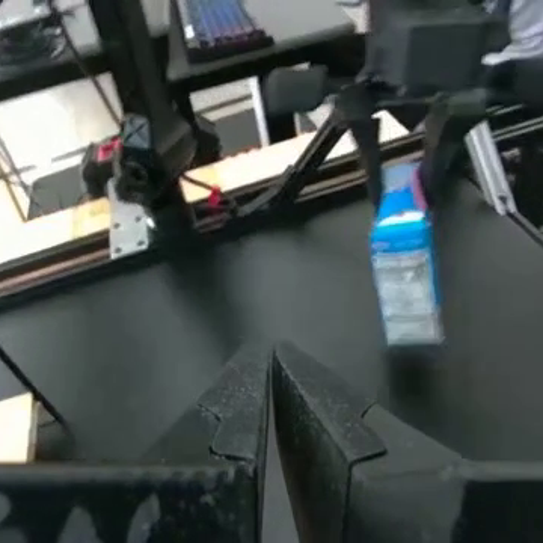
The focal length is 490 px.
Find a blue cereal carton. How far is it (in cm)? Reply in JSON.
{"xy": [403, 251], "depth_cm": 33.3}
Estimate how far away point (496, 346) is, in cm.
42.8
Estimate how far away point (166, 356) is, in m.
0.50
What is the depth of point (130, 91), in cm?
48.1
